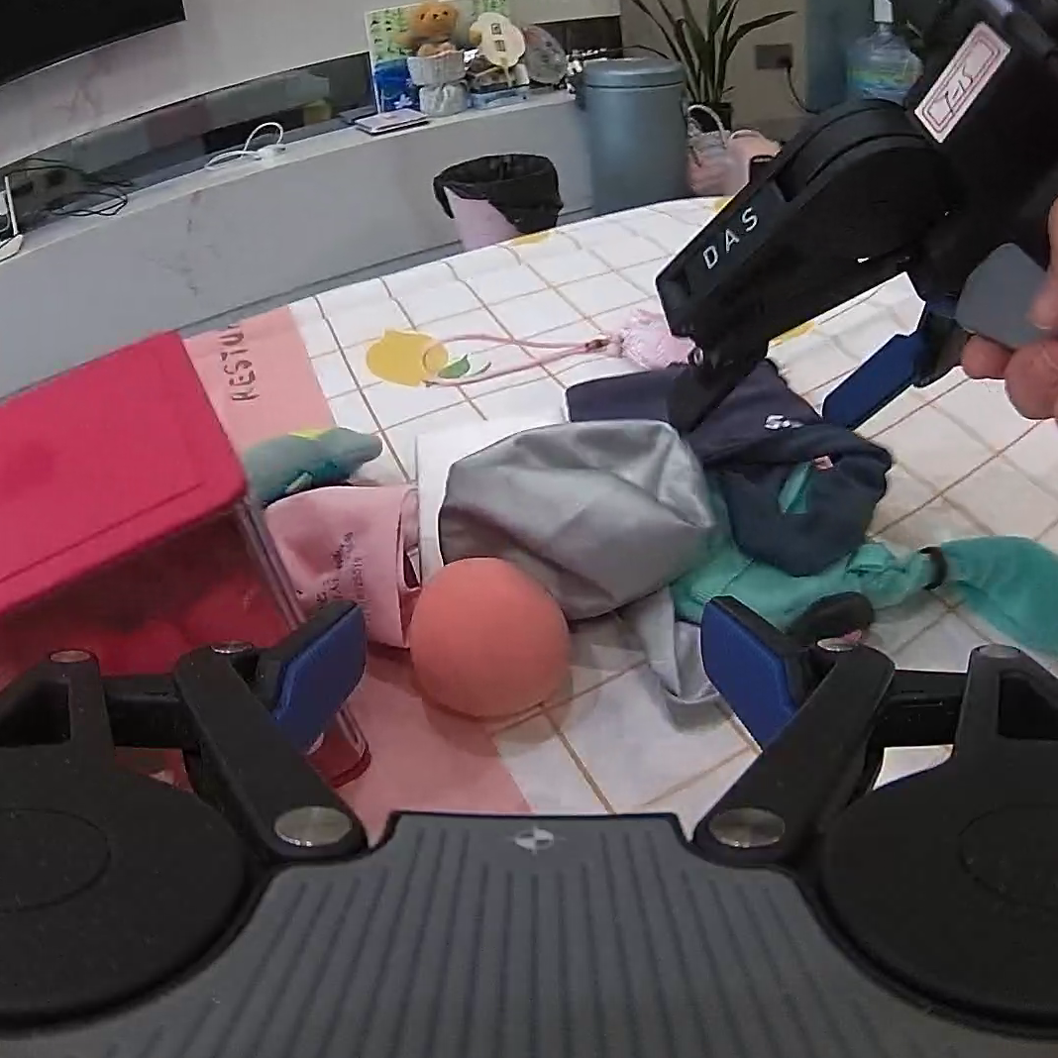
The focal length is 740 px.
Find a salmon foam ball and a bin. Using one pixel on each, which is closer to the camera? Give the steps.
Salmon foam ball: pixel (490, 637), depth ≈ 20.8 cm
Bin: pixel (500, 196), depth ≈ 136.3 cm
Compare the depths: 20.8 < 136.3
Answer: salmon foam ball
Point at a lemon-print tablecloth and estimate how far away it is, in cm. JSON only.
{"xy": [976, 469], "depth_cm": 28.3}
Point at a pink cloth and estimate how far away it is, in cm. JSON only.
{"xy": [342, 548], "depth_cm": 24.0}
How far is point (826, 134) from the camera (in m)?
0.161
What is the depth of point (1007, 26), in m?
0.122
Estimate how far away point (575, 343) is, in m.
0.409
